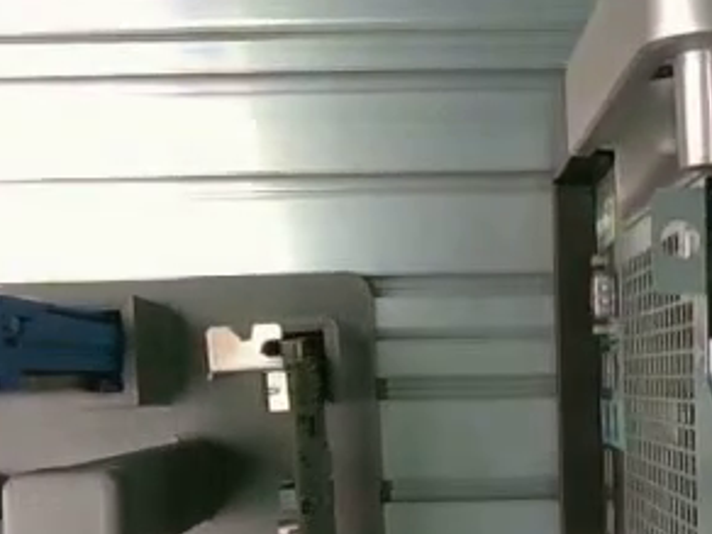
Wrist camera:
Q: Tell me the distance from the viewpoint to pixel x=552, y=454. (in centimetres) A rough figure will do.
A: About 36 cm.
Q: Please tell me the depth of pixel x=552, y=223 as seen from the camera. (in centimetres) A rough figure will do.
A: About 37 cm.
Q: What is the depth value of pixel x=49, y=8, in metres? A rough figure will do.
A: The camera is 0.40 m from pixel x=49, y=8.
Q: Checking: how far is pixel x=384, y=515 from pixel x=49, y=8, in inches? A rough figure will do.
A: Close to 9 in.
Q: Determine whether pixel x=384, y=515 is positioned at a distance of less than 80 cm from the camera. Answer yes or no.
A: yes
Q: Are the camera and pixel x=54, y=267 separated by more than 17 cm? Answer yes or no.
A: yes
